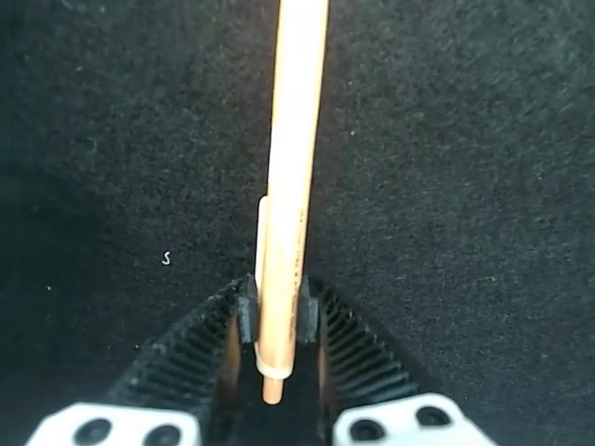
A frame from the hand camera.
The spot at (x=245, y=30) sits 11.2cm from the camera.
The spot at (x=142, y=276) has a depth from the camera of 14.0cm.
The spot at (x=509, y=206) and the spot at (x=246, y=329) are 8.8cm apart.
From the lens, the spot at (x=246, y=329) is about 11.3cm away.
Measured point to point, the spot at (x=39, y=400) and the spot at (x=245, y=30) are 15.4cm apart.
